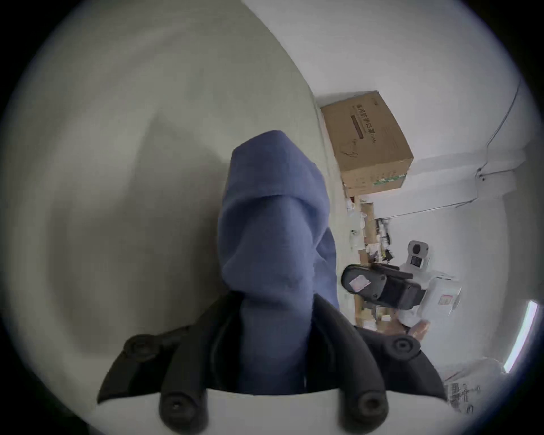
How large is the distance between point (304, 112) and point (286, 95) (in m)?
0.138

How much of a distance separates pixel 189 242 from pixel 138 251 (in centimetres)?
3.1

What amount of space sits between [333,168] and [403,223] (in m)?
2.929

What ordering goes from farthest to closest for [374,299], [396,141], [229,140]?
1. [396,141]
2. [374,299]
3. [229,140]

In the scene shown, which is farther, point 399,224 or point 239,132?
point 399,224

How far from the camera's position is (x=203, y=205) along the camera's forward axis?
0.100 m

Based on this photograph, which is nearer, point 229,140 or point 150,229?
point 150,229

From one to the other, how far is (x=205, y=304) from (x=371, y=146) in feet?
3.559

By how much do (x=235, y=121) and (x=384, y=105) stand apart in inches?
48.58

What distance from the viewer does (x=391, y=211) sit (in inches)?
95.17

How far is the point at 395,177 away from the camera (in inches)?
35.80

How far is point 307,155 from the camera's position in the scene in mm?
328

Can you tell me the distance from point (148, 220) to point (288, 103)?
1.174ft

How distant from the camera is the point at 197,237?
0.093 metres

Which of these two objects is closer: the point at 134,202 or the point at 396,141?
the point at 134,202

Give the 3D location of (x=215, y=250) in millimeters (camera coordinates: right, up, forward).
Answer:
(-38, -22, 102)

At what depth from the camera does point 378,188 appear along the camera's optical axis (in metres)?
1.101

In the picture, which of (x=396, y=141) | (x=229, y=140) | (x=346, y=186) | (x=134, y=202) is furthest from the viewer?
(x=346, y=186)

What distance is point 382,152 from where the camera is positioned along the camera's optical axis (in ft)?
2.514

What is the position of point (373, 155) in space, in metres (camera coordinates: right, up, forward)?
(0.602, 0.375, 0.797)

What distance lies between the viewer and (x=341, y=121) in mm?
927

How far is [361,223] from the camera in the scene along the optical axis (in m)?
0.978

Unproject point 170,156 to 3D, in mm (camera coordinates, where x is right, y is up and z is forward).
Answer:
(-62, 38, 81)
